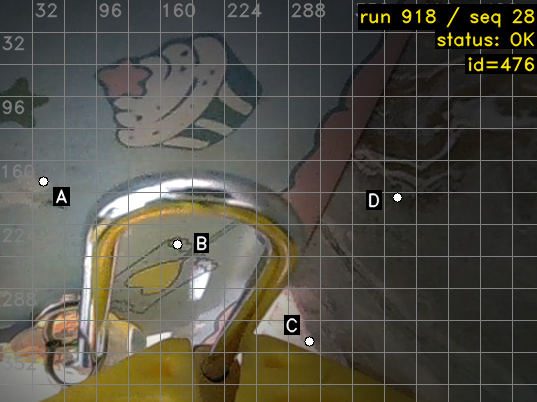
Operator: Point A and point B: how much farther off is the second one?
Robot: 2.2cm
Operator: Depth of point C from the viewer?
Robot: 10.5cm
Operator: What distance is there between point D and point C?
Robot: 4.2cm
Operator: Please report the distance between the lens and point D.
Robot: 7.4cm
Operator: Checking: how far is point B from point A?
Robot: 2.7cm
